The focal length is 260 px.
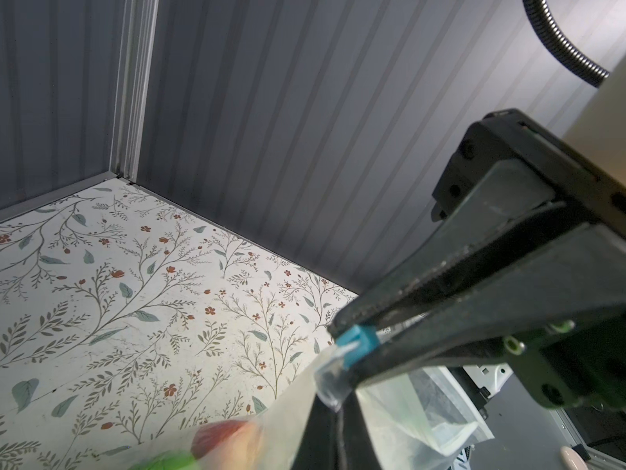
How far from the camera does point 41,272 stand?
0.400 metres

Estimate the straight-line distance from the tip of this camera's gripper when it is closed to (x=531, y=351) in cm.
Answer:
8.0

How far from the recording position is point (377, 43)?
0.484m

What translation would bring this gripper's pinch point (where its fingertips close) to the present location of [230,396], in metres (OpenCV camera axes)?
(-0.119, 0.159, 0.283)

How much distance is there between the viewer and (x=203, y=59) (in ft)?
1.789

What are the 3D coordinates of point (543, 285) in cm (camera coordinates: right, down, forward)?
(6.2, 1.3, 6.6)

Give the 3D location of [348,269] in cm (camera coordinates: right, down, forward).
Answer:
(10.0, 8.8, 72.1)

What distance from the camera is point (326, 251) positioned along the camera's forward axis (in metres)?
0.705

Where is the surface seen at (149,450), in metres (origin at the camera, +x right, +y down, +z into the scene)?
(-0.178, 0.221, 0.304)

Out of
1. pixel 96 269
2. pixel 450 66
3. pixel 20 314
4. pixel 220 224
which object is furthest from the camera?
pixel 220 224

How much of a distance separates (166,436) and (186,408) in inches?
1.25

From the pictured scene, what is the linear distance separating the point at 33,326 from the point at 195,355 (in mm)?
186

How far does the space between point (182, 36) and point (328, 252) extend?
0.529 metres

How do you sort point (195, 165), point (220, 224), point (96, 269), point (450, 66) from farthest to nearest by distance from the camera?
1. point (220, 224)
2. point (195, 165)
3. point (450, 66)
4. point (96, 269)

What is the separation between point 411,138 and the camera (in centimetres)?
54.7

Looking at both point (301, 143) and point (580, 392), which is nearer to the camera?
point (580, 392)

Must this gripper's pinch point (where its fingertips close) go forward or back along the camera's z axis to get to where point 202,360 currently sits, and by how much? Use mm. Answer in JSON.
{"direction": "forward", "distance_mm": 304}

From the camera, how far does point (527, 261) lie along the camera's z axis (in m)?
0.070

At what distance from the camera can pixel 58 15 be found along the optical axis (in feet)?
1.369

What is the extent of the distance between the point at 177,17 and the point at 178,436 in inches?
25.35

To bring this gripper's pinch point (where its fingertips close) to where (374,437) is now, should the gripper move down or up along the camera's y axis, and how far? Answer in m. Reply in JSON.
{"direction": "down", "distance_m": 0.033}

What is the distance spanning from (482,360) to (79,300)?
0.488m

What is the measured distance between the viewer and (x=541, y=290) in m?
0.066

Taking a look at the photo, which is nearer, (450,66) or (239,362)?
(239,362)

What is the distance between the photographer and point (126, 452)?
0.297 m

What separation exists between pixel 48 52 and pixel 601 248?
64.8cm

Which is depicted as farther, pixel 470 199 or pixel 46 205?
pixel 46 205
